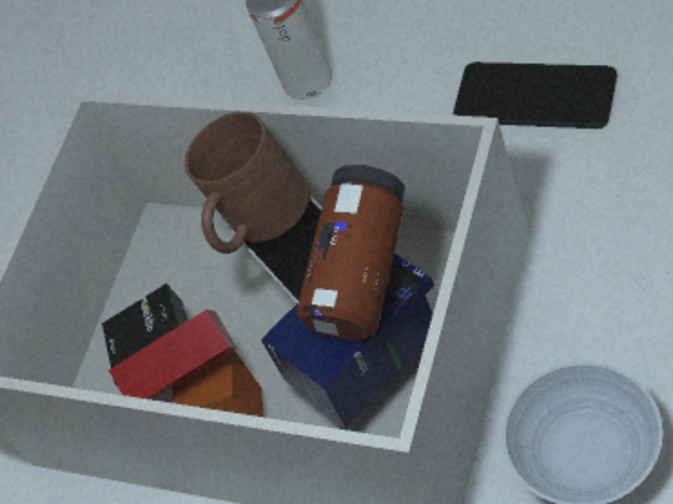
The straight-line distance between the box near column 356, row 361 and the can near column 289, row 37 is 0.4 metres.
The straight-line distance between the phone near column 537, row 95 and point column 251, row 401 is 0.4 metres.
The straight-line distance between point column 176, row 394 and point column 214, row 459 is 0.1 metres.
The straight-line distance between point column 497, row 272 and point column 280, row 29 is 0.3 metres.
